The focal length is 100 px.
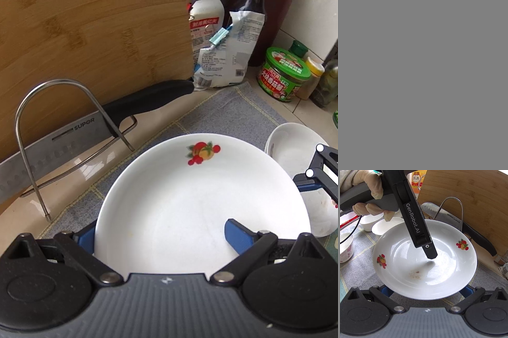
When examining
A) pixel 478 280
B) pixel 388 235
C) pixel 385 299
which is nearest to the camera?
pixel 385 299

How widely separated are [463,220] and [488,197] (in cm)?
10.9

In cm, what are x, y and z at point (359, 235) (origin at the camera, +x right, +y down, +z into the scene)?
(-25.7, -7.8, 31.9)

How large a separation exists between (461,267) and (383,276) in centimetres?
11.5

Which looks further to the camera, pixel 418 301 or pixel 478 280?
pixel 478 280

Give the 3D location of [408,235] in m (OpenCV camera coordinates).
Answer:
(-0.030, -0.035, 0.178)

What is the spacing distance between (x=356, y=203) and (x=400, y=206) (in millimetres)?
99

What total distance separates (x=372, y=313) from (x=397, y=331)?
0.022 meters

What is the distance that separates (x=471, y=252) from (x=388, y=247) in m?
0.138

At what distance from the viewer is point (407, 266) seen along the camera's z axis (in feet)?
0.483

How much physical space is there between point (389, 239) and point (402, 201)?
0.265ft

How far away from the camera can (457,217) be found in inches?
10.28

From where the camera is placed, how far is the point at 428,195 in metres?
0.295

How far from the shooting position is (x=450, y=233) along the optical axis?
0.184m

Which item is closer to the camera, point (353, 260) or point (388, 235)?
point (388, 235)

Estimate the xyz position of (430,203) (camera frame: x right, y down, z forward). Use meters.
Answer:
(0.021, -0.170, 0.289)

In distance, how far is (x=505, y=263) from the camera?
0.740ft

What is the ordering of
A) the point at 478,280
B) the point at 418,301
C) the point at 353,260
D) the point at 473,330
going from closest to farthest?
the point at 473,330
the point at 418,301
the point at 478,280
the point at 353,260

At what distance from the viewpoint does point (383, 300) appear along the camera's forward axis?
0.212 ft

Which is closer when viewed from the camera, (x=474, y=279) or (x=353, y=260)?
(x=474, y=279)

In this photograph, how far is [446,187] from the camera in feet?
0.824

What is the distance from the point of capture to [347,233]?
24.7cm

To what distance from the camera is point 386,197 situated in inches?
4.89
